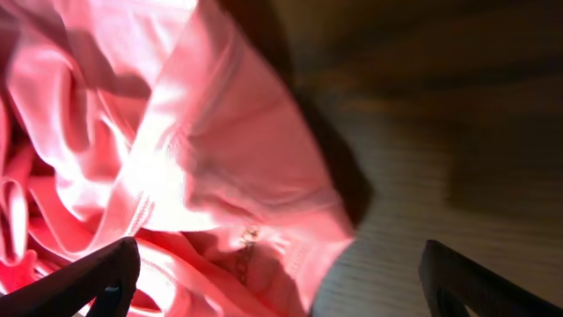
The pink shirt at (159,151) lies ahead of the gripper tips, along the gripper axis, by 1 inch.
Horizontally, the pink shirt at (159,151) is offset from the gripper to the left.
